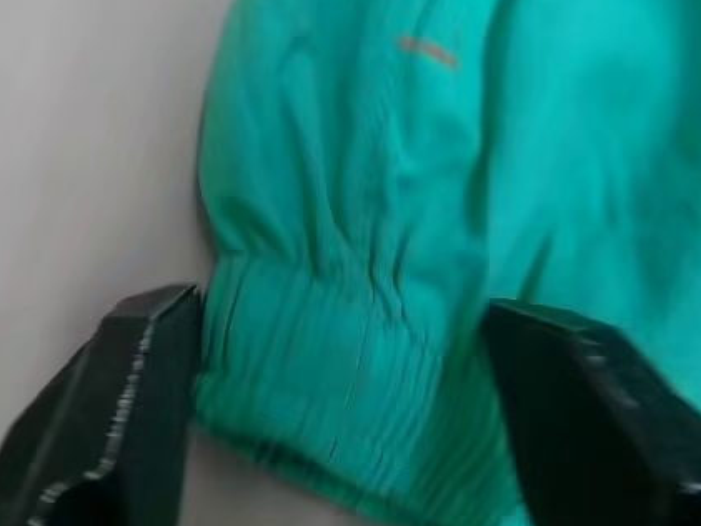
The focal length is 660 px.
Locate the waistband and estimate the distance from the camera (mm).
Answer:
[337, 375], 93 mm

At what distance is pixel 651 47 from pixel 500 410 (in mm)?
65

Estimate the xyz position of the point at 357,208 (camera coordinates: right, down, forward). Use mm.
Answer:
(1, -8, 94)

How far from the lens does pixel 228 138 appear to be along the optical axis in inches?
3.77

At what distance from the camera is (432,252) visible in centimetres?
9.8

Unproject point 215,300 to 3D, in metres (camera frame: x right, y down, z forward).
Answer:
(-0.020, 0.005, 0.094)

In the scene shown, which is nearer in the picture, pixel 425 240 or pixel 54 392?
pixel 54 392

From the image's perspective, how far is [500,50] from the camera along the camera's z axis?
104mm

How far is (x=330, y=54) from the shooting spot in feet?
0.316

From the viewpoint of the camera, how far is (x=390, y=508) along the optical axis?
9.7 centimetres

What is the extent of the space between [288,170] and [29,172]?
1.60 inches

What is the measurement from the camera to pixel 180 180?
0.343 feet

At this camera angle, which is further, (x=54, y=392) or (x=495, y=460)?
(x=495, y=460)

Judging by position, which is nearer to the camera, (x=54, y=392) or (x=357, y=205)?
(x=54, y=392)

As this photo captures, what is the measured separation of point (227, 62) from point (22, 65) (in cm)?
3.2

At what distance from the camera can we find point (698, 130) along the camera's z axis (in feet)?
0.361

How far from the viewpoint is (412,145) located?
0.096m

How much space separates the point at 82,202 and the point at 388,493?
0.064m
